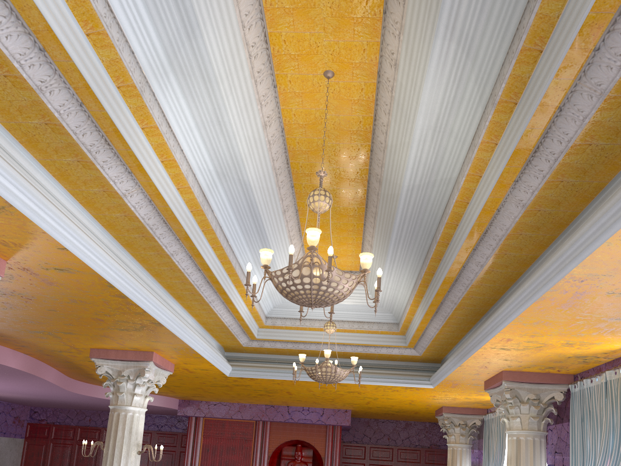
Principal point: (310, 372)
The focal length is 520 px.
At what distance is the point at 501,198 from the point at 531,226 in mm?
444

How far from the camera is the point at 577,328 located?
18.0 ft

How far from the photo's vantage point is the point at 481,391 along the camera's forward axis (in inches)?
392

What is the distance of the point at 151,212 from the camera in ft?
16.0

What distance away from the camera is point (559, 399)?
311 inches

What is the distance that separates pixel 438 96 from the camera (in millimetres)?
3942

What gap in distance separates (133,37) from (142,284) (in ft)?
9.26

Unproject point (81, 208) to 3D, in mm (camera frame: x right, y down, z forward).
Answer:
(-2089, -1498, 4739)

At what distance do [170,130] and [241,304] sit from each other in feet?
13.1

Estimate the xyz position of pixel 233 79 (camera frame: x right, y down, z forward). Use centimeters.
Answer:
(-61, -231, 408)

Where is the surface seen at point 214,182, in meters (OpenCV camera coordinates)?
(-0.97, -1.92, 5.26)

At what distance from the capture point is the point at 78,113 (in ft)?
11.5

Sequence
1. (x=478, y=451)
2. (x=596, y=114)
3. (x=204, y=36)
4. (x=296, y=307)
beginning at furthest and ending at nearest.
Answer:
1. (x=478, y=451)
2. (x=296, y=307)
3. (x=204, y=36)
4. (x=596, y=114)

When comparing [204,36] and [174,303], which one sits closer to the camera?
[204,36]

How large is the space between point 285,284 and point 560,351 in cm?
423

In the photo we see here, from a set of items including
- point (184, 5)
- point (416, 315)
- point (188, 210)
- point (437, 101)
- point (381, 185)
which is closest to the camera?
point (184, 5)

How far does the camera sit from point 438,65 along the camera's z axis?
3.64 m

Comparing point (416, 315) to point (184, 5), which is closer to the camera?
point (184, 5)

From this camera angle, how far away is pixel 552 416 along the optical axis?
28.4 feet

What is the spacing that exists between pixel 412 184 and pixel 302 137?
1.23m

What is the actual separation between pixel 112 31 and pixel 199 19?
587 millimetres

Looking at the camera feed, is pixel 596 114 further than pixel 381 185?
No

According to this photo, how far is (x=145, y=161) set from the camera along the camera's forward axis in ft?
13.7
